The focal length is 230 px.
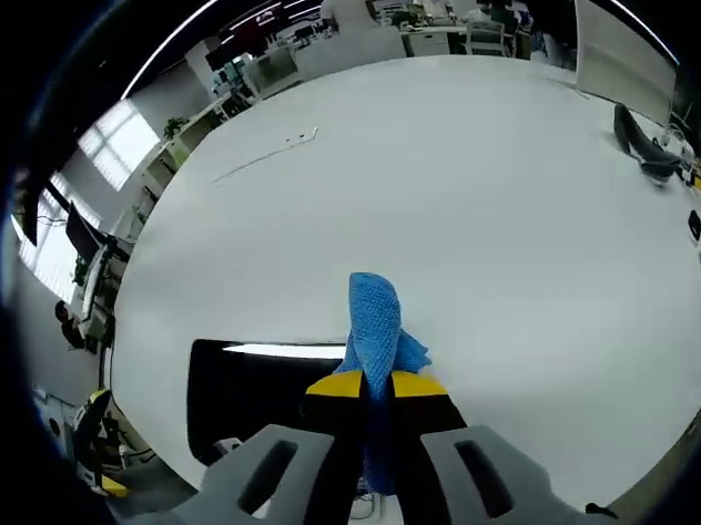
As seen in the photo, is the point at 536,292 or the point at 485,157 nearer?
the point at 536,292

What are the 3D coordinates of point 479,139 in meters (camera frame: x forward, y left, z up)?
(0.260, -0.181, 0.178)

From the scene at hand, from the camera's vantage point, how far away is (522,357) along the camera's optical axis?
128 millimetres

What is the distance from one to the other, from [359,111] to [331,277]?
372 mm

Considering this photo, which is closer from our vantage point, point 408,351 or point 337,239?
point 408,351

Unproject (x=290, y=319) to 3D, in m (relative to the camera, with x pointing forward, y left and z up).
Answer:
(0.210, 0.057, -0.053)

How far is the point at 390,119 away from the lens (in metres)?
0.349

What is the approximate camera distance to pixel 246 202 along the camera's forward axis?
346 mm

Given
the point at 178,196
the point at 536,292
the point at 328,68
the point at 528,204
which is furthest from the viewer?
the point at 328,68

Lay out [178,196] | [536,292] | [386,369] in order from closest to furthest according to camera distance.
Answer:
[386,369] → [536,292] → [178,196]

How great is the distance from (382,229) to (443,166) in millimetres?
118

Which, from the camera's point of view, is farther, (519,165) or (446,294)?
(519,165)

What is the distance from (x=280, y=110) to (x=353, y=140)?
45.0 centimetres

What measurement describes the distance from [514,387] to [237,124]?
1028 millimetres

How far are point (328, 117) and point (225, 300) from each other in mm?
408

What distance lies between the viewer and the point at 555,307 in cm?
13.3

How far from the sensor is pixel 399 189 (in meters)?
0.249

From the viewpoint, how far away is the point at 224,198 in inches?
15.21

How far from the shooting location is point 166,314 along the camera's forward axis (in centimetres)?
28.8

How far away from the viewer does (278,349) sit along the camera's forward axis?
0.191 metres

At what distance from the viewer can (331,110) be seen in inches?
17.79

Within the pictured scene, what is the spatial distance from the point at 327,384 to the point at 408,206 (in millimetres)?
195

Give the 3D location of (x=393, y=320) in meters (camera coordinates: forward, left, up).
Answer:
(0.108, -0.020, -0.028)
